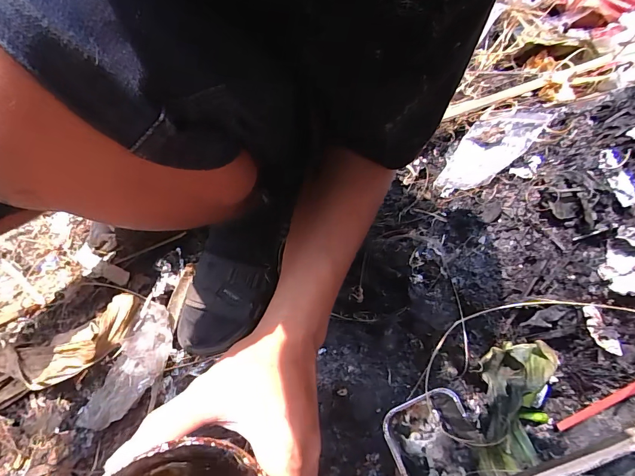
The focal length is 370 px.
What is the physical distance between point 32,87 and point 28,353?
520 mm

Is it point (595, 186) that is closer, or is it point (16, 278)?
point (595, 186)

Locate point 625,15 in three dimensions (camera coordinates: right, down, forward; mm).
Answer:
(461, -333, 556)

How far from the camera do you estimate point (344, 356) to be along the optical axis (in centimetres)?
39.9

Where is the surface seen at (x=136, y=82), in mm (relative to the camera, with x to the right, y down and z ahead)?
(-76, -65, 155)

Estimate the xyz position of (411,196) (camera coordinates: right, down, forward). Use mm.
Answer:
(123, -55, 488)

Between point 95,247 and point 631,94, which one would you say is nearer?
point 631,94

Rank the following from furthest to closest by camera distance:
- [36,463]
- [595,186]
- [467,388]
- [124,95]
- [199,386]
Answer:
[36,463]
[467,388]
[595,186]
[199,386]
[124,95]

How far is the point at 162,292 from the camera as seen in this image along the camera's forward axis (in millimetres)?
535

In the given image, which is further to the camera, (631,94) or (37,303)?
(37,303)

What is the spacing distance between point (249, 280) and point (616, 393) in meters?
0.396

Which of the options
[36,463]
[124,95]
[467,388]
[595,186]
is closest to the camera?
[124,95]

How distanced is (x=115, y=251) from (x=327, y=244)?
51.3 cm

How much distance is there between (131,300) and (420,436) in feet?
1.296

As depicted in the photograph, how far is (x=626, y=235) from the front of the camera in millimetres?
318

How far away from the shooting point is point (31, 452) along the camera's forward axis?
0.477m

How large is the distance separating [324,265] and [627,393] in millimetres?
276

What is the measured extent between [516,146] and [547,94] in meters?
0.101

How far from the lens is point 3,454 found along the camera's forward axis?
1.585 feet

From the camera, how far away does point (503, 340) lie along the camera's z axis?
366 mm

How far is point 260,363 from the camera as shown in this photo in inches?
9.79

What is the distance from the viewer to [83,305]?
0.579 metres

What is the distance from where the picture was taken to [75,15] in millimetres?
139
